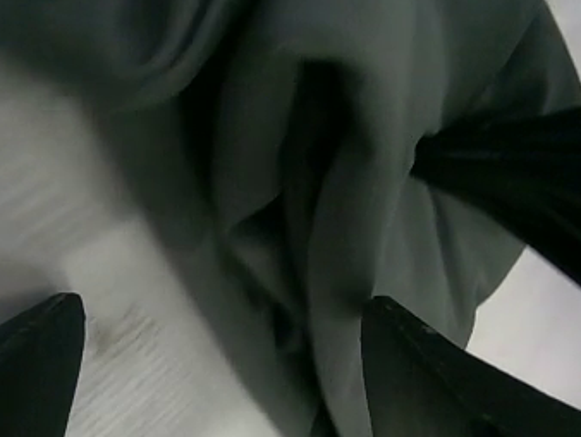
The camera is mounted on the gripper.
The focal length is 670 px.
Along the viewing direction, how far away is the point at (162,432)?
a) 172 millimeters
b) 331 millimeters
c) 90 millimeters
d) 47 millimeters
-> a
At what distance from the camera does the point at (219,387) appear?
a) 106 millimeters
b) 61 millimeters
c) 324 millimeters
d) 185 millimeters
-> d
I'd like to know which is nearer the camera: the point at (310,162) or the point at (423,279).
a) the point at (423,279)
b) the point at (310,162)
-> b
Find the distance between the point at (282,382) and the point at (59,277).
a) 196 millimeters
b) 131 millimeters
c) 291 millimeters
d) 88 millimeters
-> d
